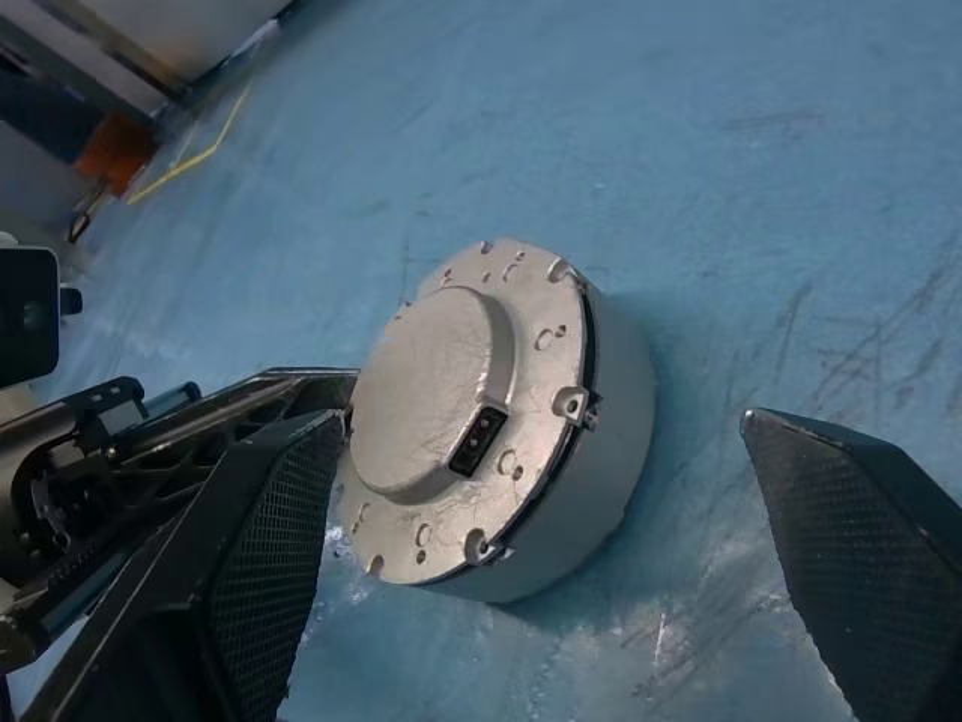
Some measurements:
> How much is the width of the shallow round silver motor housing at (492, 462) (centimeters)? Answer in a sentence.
For the shallow round silver motor housing at (492, 462), the width is 7.9 centimeters.
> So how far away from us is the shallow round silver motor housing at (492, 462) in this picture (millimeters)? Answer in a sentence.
The shallow round silver motor housing at (492, 462) is at a depth of 134 millimeters.
